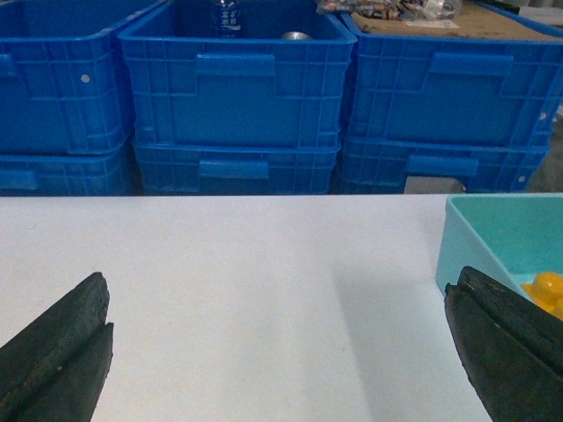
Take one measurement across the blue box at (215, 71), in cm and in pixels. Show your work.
Physical size ≈ 28.9 cm
Edge pixels: (130, 71), (344, 73)
Size in pixels = √((344 - 130)² + (73 - 71)²) = 214 px
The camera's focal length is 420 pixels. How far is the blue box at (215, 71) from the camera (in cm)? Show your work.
Depth = focal length · physical size / size in pixels = 420 · 28.9 / 214 = 56.7 cm
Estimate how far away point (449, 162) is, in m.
0.64
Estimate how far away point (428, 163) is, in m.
0.65
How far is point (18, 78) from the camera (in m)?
0.53
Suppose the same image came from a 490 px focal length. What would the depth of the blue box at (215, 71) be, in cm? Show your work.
Depth = focal length · physical size / size in pixels = 490 · 28.9 / 214 = 66.2 cm
